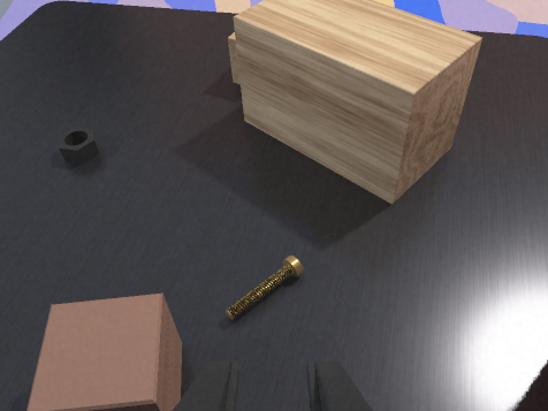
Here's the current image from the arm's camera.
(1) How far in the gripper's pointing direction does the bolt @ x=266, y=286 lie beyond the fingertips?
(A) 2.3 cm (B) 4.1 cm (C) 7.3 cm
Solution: C
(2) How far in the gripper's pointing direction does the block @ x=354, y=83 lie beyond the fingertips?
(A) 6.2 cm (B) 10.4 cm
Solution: B
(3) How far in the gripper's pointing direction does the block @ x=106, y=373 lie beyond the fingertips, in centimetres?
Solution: 1.3 cm
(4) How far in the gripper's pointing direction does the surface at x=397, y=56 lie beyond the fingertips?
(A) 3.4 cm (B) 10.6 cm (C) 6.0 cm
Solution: B
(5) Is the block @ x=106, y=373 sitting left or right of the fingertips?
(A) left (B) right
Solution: A
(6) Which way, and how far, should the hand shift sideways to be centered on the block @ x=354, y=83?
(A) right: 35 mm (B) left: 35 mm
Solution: A
